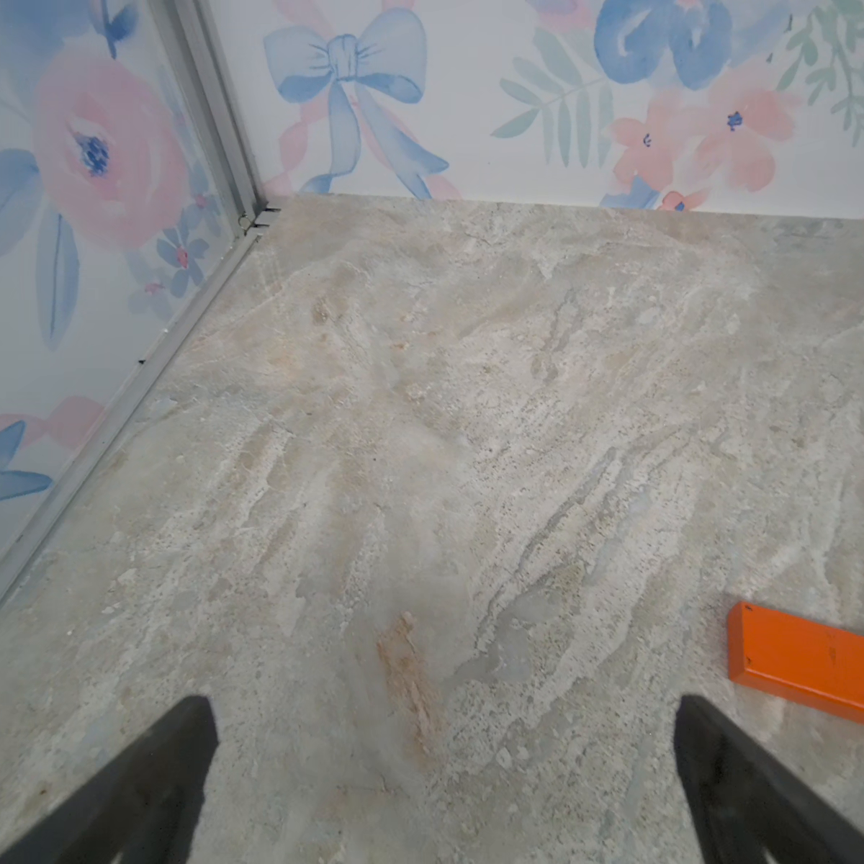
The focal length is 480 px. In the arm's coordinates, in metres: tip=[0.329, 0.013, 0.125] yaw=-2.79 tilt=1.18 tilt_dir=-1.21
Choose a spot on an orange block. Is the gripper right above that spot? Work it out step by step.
Orange block: pixel (794, 658)
Spot straight below the gripper: (459, 798)
Error right in the image ~ 0.136 m
Error up in the image ~ 0.040 m
Image right, in the arm's axes = (cos(yaw), sin(yaw)) = (cos(-2.79), sin(-2.79)) = (-0.939, -0.344)
Image up, in the arm's axes = (-sin(yaw), cos(yaw)) = (0.344, -0.939)
Move = error right * image right + error up * image up = 0.136 * (-0.939, -0.344) + 0.040 * (0.344, -0.939) = (-0.114, -0.084) m
Target = tip + move = (0.329, 0.013) + (-0.114, -0.084) = (0.215, -0.071) m
Distance to move = sqrt((-0.114)**2 + (-0.084)**2) = 0.142 m
Lined up (within 0.02 m)? 0.142 >= 0.02, so no
